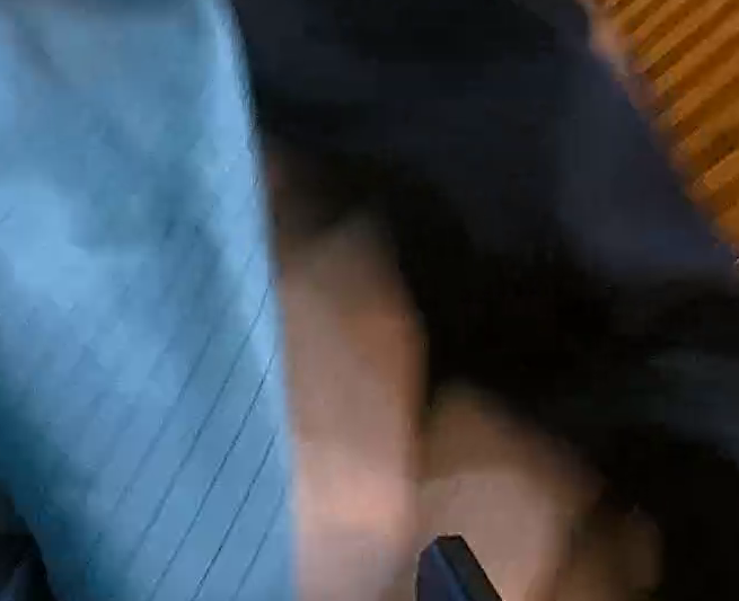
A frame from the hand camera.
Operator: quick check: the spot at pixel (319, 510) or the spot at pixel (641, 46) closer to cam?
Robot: That's the spot at pixel (319, 510).
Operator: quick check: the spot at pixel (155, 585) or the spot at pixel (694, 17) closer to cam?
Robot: That's the spot at pixel (155, 585).
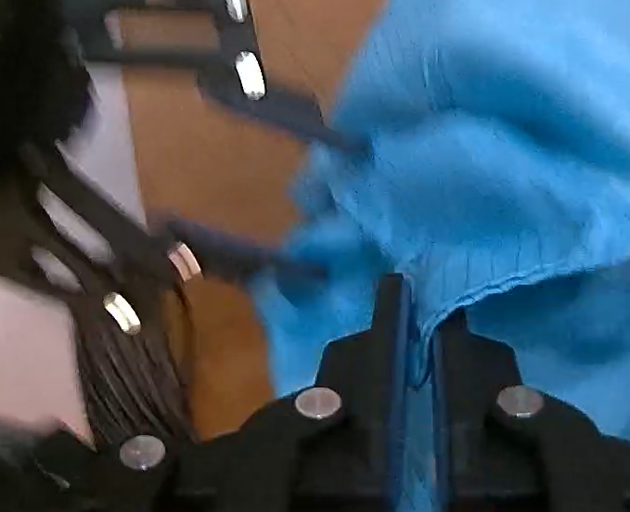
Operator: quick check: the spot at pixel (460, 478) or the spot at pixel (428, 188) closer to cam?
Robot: That's the spot at pixel (460, 478).
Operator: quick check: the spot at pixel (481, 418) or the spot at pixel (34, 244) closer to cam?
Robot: That's the spot at pixel (481, 418).
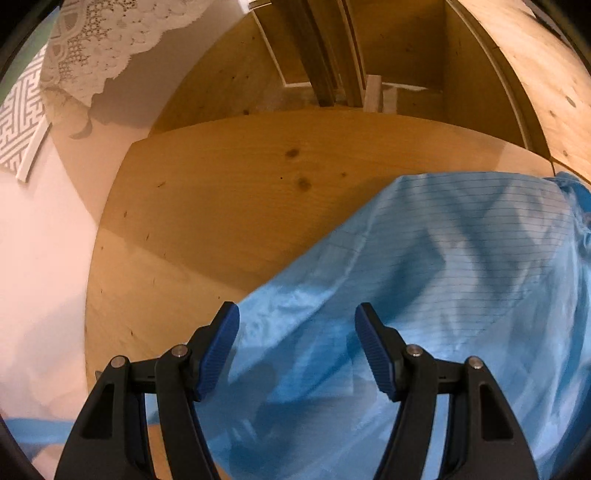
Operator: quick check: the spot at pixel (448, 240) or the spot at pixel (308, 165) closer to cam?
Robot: That's the spot at pixel (448, 240).
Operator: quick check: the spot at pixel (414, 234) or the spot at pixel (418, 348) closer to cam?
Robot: That's the spot at pixel (418, 348).
